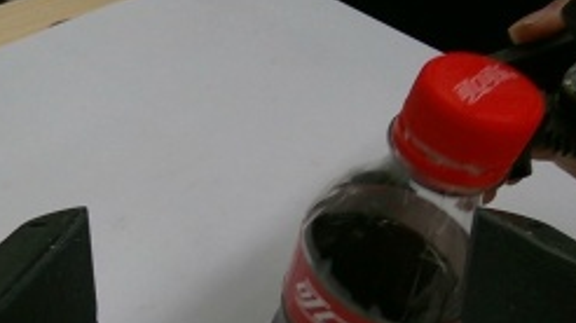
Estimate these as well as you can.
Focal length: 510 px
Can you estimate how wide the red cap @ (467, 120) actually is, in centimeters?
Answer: 2.9 cm
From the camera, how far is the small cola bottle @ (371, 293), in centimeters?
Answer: 15.3 cm
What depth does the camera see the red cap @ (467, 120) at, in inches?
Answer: 4.5 in
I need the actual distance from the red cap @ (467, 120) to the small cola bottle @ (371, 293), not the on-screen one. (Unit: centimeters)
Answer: 6.0 cm
